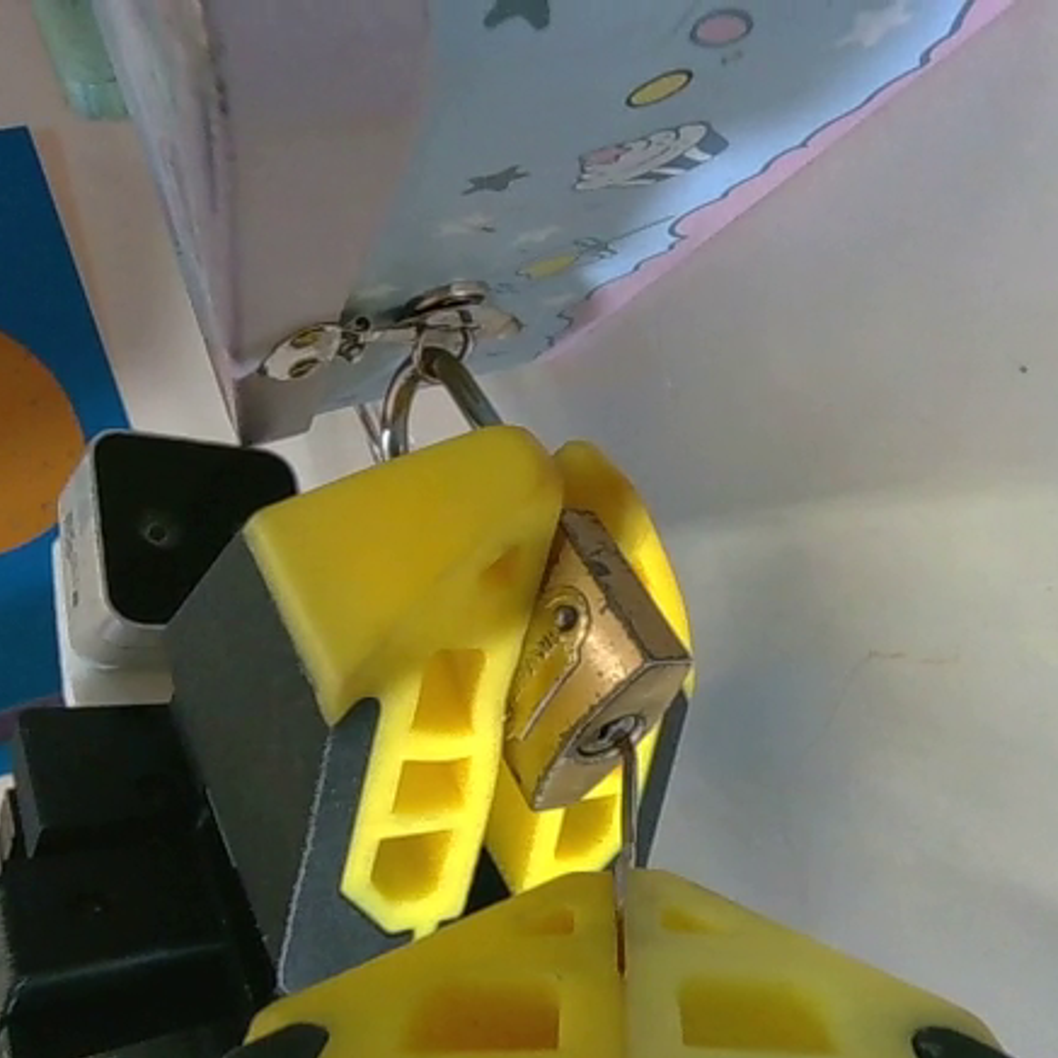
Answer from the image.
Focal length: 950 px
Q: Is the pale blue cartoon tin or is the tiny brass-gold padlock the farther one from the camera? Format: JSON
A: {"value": "tiny brass-gold padlock"}
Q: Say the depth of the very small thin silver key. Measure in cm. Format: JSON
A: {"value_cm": 13.1}
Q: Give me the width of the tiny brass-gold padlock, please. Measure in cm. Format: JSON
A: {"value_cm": 2.0}
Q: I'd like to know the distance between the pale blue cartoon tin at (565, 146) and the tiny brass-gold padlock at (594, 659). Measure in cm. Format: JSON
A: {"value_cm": 5.4}
